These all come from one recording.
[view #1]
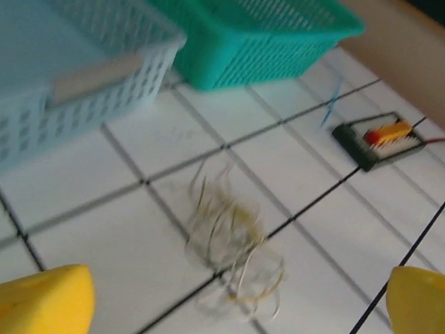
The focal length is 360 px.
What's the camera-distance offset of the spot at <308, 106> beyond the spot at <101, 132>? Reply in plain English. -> The gap is 151 mm.
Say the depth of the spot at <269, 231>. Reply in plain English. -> It's roughly 325 mm from the lens.
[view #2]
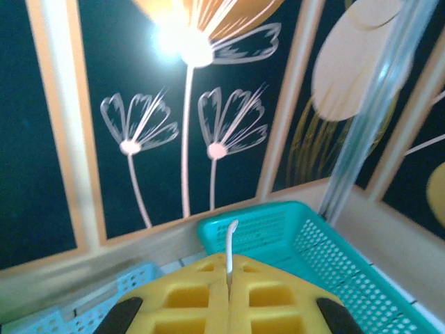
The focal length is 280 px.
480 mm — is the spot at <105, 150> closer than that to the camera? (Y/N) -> Y
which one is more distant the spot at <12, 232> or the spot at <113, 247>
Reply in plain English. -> Farther: the spot at <113, 247>
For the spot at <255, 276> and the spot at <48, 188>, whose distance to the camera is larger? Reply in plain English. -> The farther one is the spot at <48, 188>.
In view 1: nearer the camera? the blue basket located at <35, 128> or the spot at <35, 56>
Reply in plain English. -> The blue basket located at <35, 128> is closer.
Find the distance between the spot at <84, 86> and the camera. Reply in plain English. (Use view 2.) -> 316 mm or so.
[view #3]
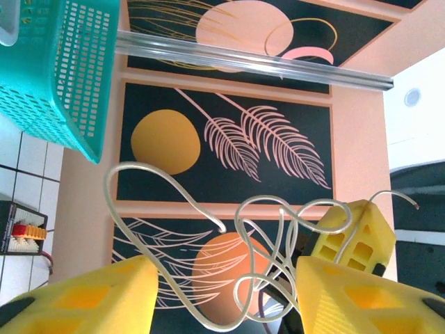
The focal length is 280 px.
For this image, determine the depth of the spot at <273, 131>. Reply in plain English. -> Maybe 803 mm.
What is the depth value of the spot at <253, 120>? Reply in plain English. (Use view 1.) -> 420 mm from the camera.
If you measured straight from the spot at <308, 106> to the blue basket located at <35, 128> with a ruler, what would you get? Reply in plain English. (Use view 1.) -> About 338 mm.
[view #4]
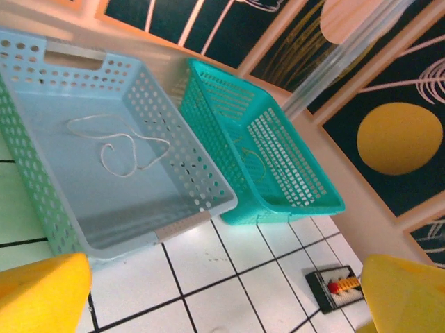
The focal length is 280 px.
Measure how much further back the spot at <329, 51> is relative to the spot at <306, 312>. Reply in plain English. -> Around 298 mm deeper.
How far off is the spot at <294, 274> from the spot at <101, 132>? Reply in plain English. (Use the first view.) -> My estimate is 212 mm.
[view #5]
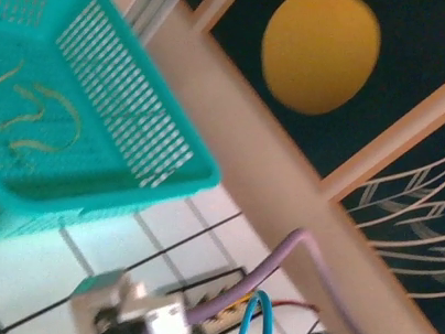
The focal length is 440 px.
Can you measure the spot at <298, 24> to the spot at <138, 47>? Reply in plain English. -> Best guess: 252 mm.
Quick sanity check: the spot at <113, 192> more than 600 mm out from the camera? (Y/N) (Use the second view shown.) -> N
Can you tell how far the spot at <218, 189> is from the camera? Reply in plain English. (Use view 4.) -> Looks like 382 mm.
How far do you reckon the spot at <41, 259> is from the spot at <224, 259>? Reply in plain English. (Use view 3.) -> My estimate is 411 mm.
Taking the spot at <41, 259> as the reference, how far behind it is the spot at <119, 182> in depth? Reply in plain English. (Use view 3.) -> 174 mm behind.
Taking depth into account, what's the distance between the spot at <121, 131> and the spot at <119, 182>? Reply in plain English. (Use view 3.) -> Best guess: 130 mm.
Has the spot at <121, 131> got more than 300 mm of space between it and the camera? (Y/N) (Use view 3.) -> Y
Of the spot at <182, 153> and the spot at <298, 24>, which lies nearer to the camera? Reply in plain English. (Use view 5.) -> I'd say the spot at <182, 153>.
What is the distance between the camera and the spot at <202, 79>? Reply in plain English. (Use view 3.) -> That's 773 mm.
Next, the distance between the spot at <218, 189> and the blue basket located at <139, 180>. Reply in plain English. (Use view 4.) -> The distance is about 114 mm.
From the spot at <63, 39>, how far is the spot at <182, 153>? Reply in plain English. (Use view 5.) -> Just about 239 mm.
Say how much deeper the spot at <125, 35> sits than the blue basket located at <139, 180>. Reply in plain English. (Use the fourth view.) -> Estimated 60 mm.
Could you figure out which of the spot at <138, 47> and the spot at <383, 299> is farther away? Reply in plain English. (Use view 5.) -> The farther one is the spot at <383, 299>.
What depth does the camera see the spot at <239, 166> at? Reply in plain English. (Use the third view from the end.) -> It's about 765 mm away.
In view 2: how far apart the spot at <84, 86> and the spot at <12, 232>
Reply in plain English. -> Roughly 219 mm in a straight line.
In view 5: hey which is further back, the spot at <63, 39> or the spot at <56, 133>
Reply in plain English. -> The spot at <63, 39> is further.
